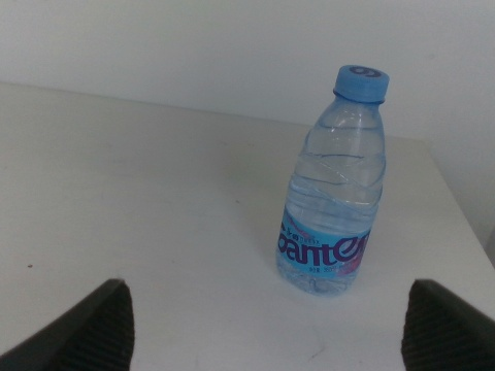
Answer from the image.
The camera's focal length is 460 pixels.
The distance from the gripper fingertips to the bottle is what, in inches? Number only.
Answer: 7.6
